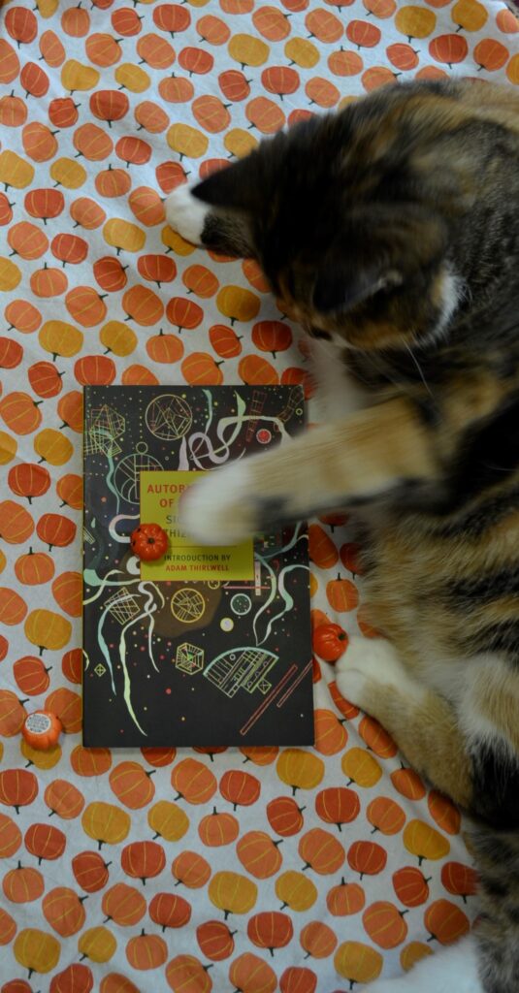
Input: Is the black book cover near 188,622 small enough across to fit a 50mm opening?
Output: No.
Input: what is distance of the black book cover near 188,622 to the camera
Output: Its depth is about 0.638m.
